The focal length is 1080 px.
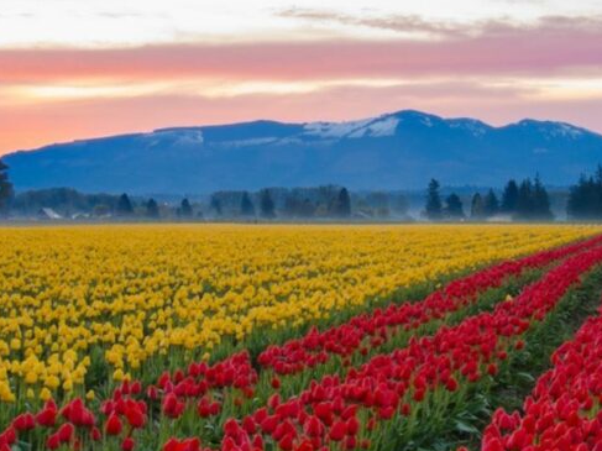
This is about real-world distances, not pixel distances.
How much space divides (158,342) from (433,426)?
4183mm

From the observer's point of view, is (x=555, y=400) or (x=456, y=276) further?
(x=456, y=276)

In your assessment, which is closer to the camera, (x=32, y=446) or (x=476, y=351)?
(x=32, y=446)

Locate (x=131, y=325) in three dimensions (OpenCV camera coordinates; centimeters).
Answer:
(-231, 137, 1500)

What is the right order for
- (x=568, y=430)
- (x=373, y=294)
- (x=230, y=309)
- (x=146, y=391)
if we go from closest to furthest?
(x=568, y=430), (x=146, y=391), (x=230, y=309), (x=373, y=294)

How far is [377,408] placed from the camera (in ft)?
27.0

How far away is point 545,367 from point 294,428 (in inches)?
317

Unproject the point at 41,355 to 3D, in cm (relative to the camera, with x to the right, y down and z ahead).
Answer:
(-329, 165, 1402)

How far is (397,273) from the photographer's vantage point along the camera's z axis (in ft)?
84.0

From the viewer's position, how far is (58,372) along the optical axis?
10.4 meters

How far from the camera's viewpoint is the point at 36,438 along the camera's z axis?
8.70m

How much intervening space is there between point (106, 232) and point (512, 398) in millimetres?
54022

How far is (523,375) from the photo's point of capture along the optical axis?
42.3ft

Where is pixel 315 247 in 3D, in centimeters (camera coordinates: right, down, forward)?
(60, 88, 4292)

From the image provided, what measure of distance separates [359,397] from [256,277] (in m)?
18.0

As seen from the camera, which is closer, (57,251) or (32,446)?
(32,446)

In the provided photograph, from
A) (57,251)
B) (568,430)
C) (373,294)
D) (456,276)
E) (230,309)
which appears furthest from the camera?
(57,251)

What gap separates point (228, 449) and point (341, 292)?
15234mm

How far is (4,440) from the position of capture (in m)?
6.63

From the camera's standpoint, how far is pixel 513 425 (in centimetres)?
735

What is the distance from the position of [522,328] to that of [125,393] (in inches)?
234

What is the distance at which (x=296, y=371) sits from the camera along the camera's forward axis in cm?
1039

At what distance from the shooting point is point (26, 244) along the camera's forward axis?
4506cm
